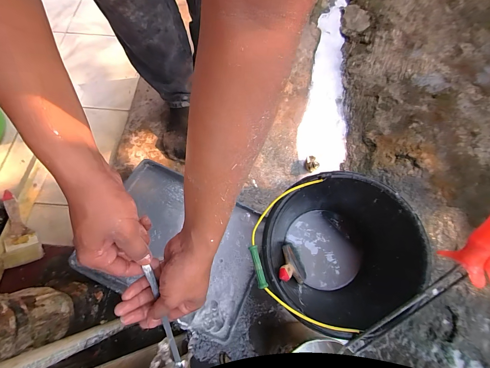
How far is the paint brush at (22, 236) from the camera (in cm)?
56.3
